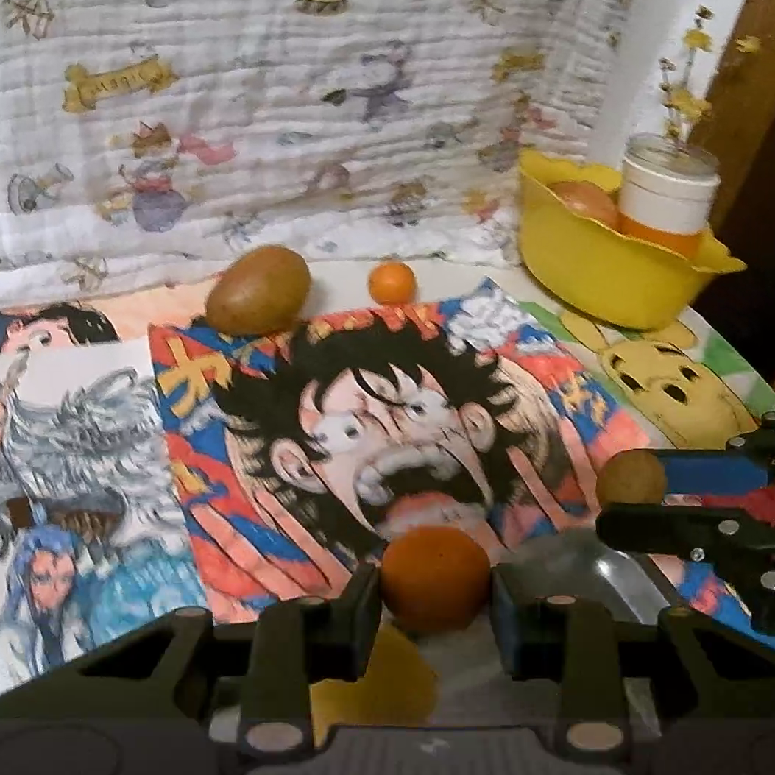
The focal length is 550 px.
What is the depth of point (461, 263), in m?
0.472
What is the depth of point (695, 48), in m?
0.361
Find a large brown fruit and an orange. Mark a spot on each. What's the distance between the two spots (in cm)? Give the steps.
Large brown fruit: pixel (260, 295), depth ≈ 30.4 cm
Orange: pixel (436, 574), depth ≈ 14.4 cm
Offset in the image plane ≈ 16.2 cm
Depth offset = 30.4 - 14.4 = 16.0 cm
Distance = √(offset in the image plane² + depth offset²) = √(16.2² + 16.0²) = 22.8 cm
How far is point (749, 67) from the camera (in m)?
0.368
